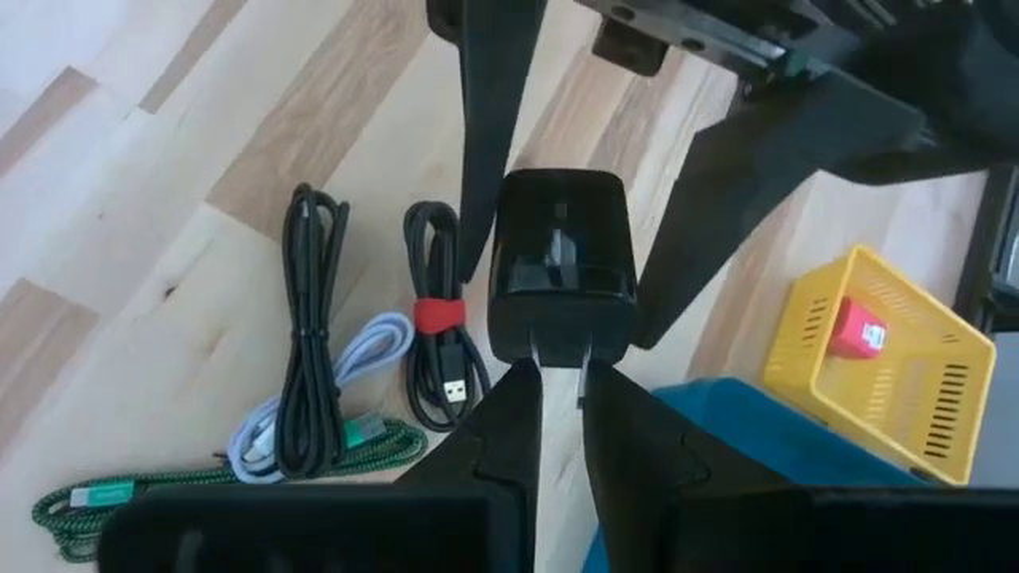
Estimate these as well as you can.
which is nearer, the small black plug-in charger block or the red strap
the small black plug-in charger block
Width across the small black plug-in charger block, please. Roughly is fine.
~3cm
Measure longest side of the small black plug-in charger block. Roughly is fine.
~5cm
